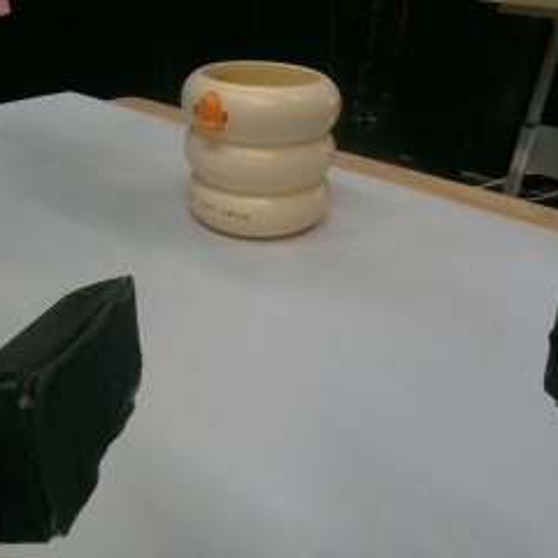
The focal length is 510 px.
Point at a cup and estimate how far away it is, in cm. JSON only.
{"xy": [261, 105], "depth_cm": 29.2}
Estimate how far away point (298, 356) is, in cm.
24.8
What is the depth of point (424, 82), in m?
1.863
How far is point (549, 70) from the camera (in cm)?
142.9
